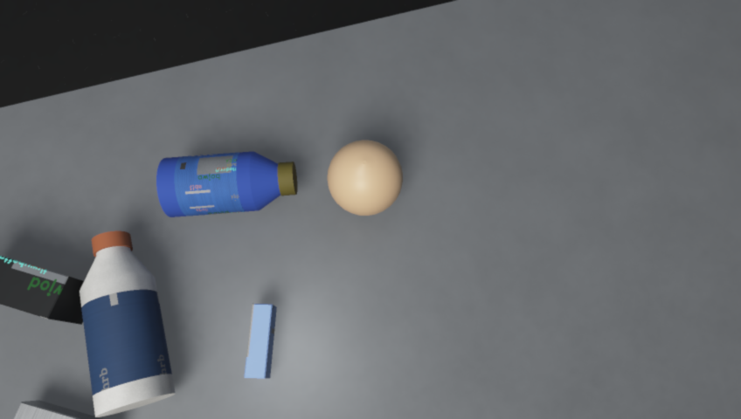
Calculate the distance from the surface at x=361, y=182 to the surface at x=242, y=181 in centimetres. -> Roughly 10.1 centimetres
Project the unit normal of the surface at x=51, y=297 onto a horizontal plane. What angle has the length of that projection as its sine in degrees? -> Roughly 1°
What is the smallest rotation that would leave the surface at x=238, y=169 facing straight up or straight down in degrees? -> Roughly 1°
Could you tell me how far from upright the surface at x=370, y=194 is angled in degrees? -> Roughly 42°
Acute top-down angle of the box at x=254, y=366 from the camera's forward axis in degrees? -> Roughly 3°
